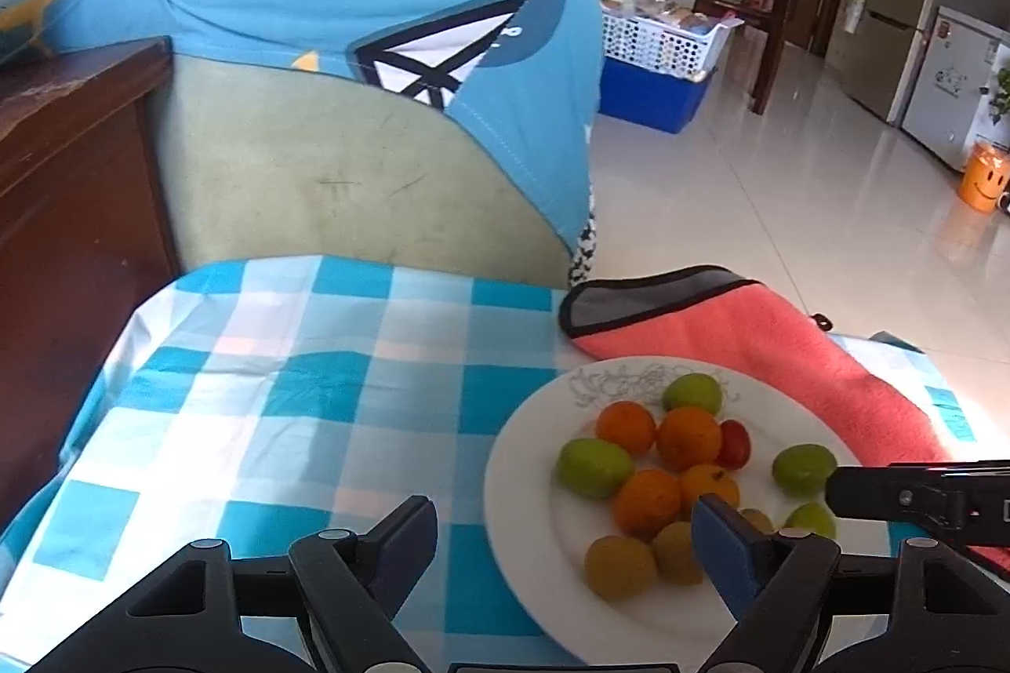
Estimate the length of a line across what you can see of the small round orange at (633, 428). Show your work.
True span ≈ 2.9 cm
Endpoints: (601, 412), (654, 439)
Apparent span = √((654 − 601)² + (439 − 412)²) = 59 px
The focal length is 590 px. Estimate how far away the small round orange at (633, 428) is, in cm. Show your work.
Depth = focal length × true span ÷ apparent span = 590 × 2.9 ÷ 59 = 29.0 cm
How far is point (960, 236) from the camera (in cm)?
159.2
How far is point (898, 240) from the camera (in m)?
1.427
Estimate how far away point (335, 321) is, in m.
0.359
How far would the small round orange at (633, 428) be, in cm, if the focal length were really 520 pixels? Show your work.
Depth = focal length × true span ÷ apparent span = 520 × 2.9 ÷ 59 = 25.6 cm
